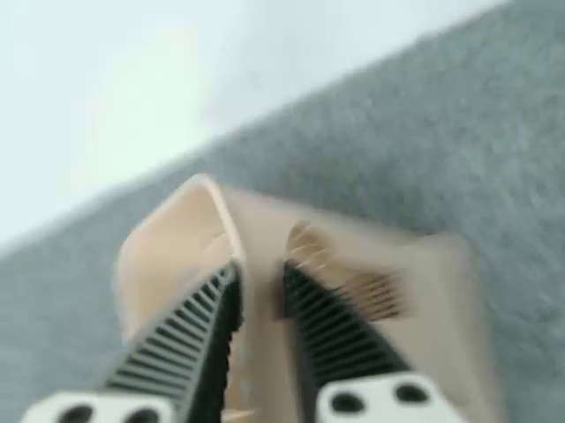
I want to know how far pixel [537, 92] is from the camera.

28.9 cm

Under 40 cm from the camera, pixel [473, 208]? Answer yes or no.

yes

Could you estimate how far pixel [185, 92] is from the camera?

31.3 cm

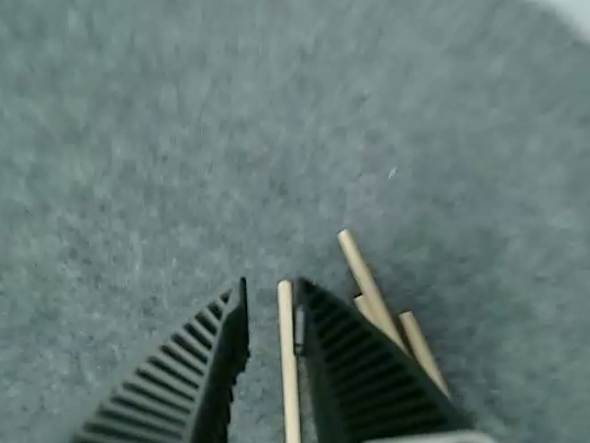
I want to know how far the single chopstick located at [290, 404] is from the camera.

21.1 cm

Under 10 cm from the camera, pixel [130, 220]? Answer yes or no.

no

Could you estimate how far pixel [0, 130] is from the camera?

22.9 cm

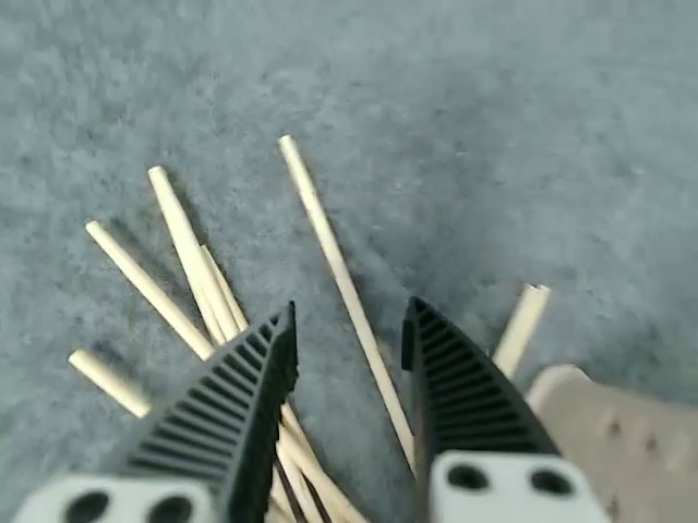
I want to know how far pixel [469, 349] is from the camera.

10.7 cm

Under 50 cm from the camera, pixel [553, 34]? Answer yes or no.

yes

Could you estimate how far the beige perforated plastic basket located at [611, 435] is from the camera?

19.7 cm

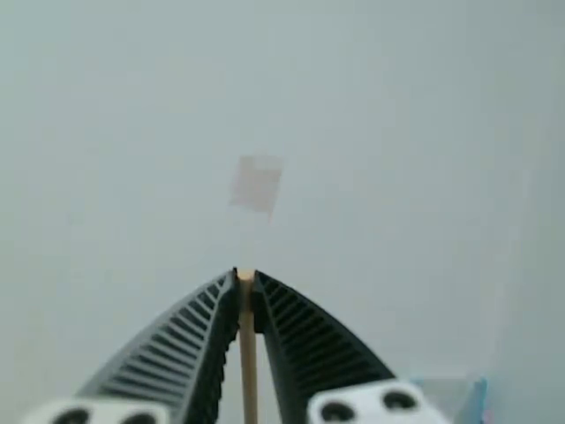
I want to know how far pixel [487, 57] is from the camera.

50.6 cm

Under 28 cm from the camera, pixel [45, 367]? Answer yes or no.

no

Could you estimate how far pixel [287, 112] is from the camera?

45.4 cm

